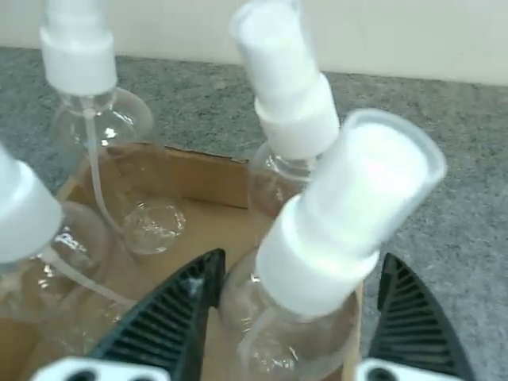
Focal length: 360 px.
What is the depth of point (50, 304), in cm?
10.9
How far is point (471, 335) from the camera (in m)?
0.180
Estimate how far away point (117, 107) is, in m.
0.140
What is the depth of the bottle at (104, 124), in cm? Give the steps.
True span ≈ 3.8 cm
Opposite edges: (60, 145), (147, 106)
Span in pixels = √((147 − 60)² + (145 − 106)²) = 95 px
Distance from the camera = focal length × true span / span in pixels = 360 × 3.8 / 95 = 14.4 cm
